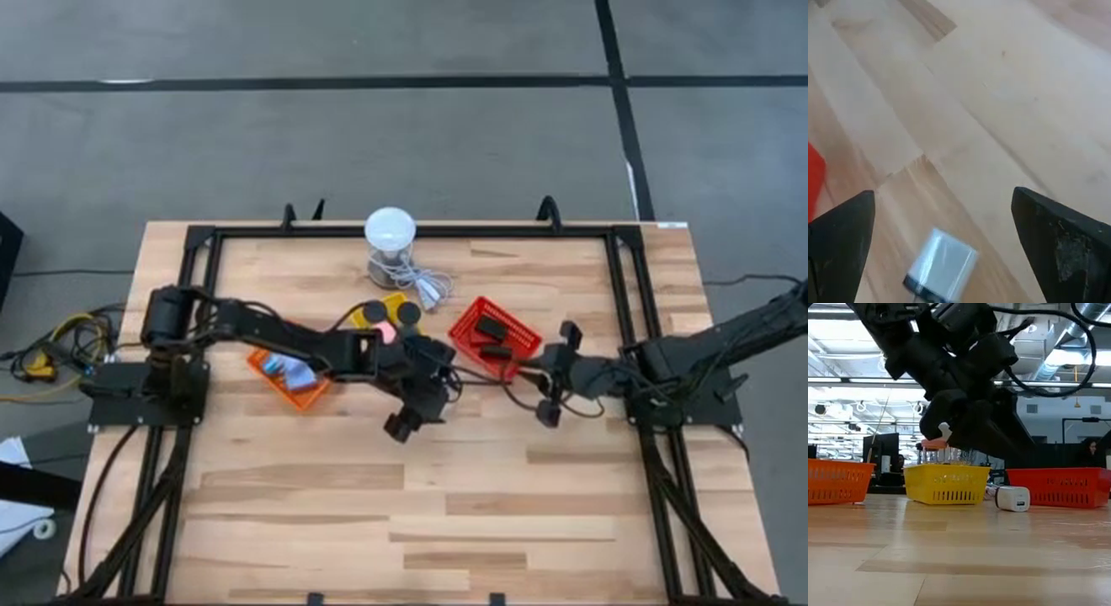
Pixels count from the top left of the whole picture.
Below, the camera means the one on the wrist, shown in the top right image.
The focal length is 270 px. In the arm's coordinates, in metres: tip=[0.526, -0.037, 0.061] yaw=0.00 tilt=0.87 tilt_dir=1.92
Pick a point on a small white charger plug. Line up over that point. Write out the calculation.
Small white charger plug: pixel (941, 263)
Going straight down, the gripper lands at: (979, 229)
Error right in the picture ≈ -0.015 m
Error up in the picture ≈ -0.020 m
Picture right, in the arm's axes = (cos(yaw), sin(yaw)) = (cos(0.00), sin(0.00)) = (1.000, 0.000)
Picture up, in the arm's axes = (-sin(yaw), cos(yaw)) = (0.000, 1.000)
Move = error right · picture right + error up · picture up = -0.015 · (1.000, 0.000) + (-0.020) · (0.000, 1.000) = (-0.015, -0.020) m
New position = tip + move = (0.526, -0.037) + (-0.015, -0.020) = (0.511, -0.057) m
Length of the move = √((-0.015)² + (-0.020)²) = 0.025 m
Already lined up (within 0.02 m)? 0.025 ≥ 0.02, so no
